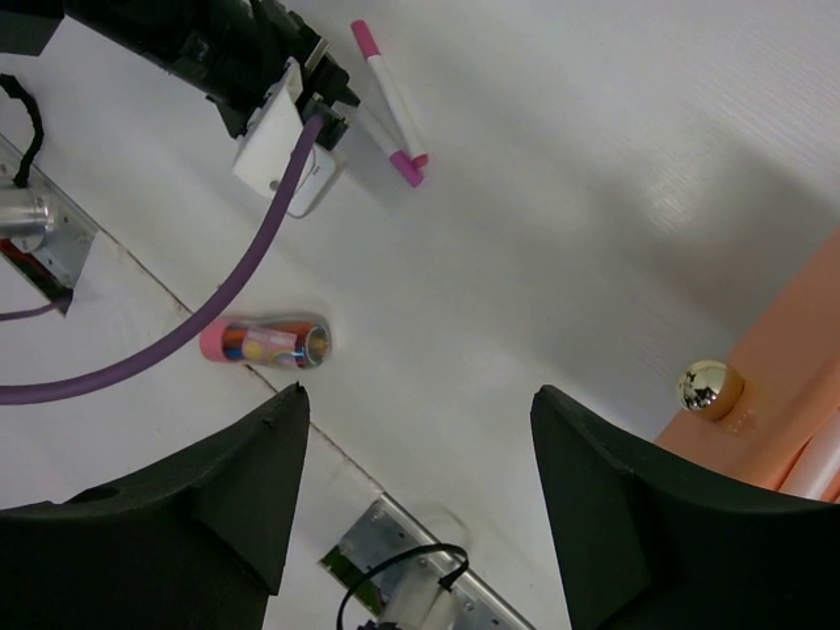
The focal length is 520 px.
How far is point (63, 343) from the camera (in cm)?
60.6
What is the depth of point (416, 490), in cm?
49.3
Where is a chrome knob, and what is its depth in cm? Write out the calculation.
Location: (710, 386)
Opposite edges: (697, 412), (722, 363)
Size in pixels = √((722 − 697)² + (412 − 363)²) = 55 px
Real size ≈ 2.0 cm
Distance from the camera = focal length × real size / size in pixels = 520 × 2.0 / 55 = 18.9 cm
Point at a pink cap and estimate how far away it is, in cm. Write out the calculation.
Location: (400, 160)
Opposite edges: (395, 154), (419, 183)
Size in pixels = √((419 − 395)² + (183 − 154)²) = 38 px
Real size ≈ 3.1 cm
Distance from the camera = focal length × real size / size in pixels = 520 × 3.1 / 38 = 42.4 cm
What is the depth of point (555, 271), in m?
0.401
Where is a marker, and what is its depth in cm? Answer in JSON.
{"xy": [360, 26], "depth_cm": 40.4}
